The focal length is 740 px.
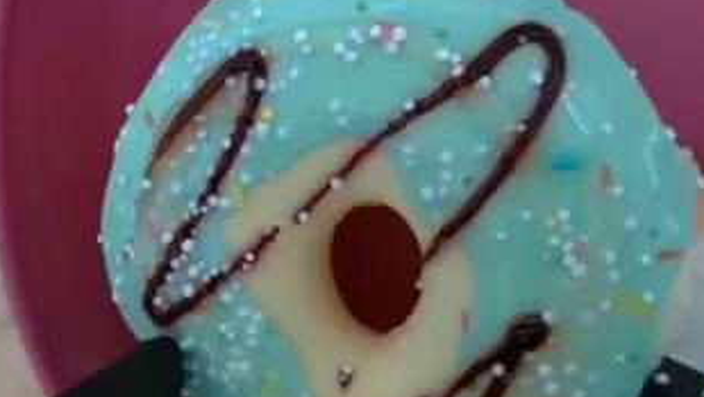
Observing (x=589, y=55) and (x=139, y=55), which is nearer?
(x=589, y=55)

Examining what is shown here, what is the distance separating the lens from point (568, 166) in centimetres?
8.1

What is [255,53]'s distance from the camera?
86mm

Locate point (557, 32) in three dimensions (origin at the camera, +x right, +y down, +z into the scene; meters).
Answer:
(0.022, -0.018, 0.081)

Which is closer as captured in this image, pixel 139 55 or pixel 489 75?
pixel 489 75

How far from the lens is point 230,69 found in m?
0.09

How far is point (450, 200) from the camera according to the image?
0.08 meters

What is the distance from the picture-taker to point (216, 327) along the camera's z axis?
0.295 feet

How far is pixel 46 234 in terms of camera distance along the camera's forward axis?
11.8 centimetres

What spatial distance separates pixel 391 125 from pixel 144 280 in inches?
1.49

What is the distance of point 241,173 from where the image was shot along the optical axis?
3.47 inches

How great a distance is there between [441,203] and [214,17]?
36 mm

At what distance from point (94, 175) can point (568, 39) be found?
78 millimetres

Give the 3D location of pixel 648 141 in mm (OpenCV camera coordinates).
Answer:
(32, -6, 81)

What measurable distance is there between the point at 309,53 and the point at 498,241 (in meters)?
0.03

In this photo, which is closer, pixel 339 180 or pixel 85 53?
pixel 339 180

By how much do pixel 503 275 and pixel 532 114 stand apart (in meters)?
0.02

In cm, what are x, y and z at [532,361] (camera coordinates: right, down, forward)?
(2.0, 1.9, 8.4)

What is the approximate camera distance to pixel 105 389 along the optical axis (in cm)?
8.2

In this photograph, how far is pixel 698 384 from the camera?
0.09m

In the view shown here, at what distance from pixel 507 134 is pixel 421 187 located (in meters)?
0.01
